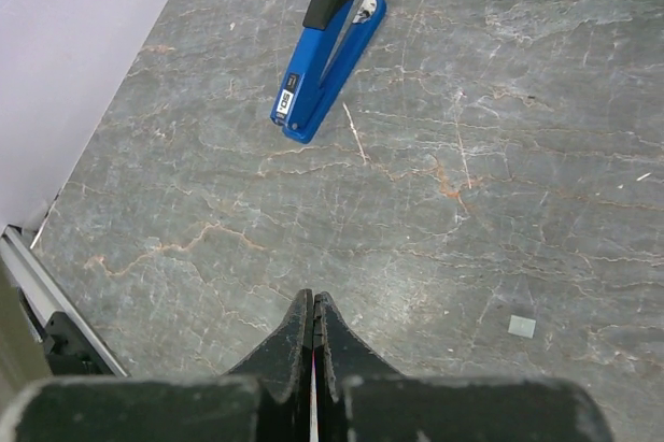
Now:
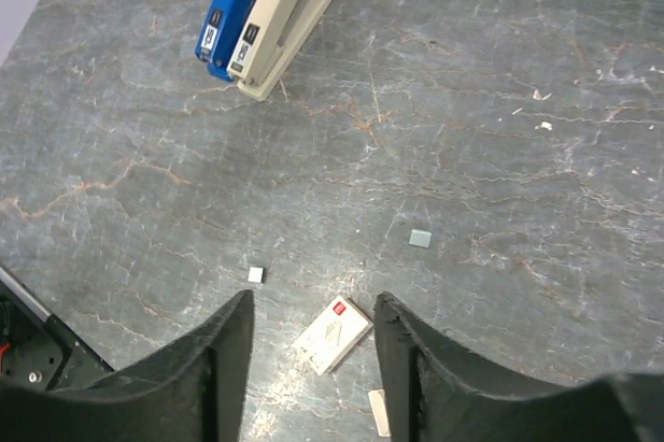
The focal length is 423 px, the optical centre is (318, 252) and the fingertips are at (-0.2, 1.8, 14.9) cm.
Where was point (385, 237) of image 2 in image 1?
[479, 321]
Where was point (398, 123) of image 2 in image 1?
[492, 189]
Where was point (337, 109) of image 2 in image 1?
[421, 173]
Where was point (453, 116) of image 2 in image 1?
[560, 182]
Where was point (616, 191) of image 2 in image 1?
out of view
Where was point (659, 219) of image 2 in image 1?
out of view
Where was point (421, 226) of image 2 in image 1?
[522, 312]
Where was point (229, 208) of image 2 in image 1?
[304, 278]
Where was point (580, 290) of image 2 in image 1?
out of view
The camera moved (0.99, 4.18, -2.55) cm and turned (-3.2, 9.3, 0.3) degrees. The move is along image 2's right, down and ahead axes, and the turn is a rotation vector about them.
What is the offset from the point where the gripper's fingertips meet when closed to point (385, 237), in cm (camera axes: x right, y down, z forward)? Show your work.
In image 1: (479, 321)
Lens distortion: small
Corrected for the turn = (479, 321) rotated by (3.2, -9.3, -0.3) degrees = (404, 294)
Disparity in y = 294 - 237 = 57 px
Pixels from centre = 294 - 252 = 42 px
Depth = (focal length * move down - pixels from centre * move ahead) / disparity = (423 * 4.18 - 42 * (-2.55)) / 57 = (1768.14 - (-107.1)) / 57 = 1875.24 / 57 = 32.9 cm
Right of the camera = (x - centre x) * depth / focal length = (385 - 318) * 32.9 / 423 = 5.2 cm
Down from the camera = (y - centre y) * depth / focal length = (237 - 252) * 32.9 / 423 = -1.2 cm
From the fingertips = (right, down, depth) - fingertips = (5.2, -1.2, 32.9) - (-0.2, 1.8, 14.9) = (5.4, -3.0, 18.0) cm
Is that point where the fingertips would close? no
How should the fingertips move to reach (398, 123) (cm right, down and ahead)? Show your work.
In image 1: (492, 189)
Lens distortion: small
Corrected for the turn = (492, 189) rotated by (3.2, -9.3, -0.3) degrees = (417, 168)
Disparity in y = 168 - 123 = 45 px
Pixels from centre = 168 - 252 = -84 px
Depth = (focal length * move down - pixels from centre * move ahead) / disparity = (423 * 4.18 - (-84) * (-2.55)) / 45 = (1768.14 - 214.2) / 45 = 1553.94 / 45 = 34.5 cm
Right of the camera = (x - centre x) * depth / focal length = (398 - 318) * 34.5 / 423 = 6.5 cm
Down from the camera = (y - centre y) * depth / focal length = (123 - 252) * 34.5 / 423 = -10.5 cm
From the fingertips = (right, down, depth) - fingertips = (6.5, -10.5, 34.5) - (-0.2, 1.8, 14.9) = (6.7, -12.3, 19.6) cm
Is that point where the fingertips would close? no
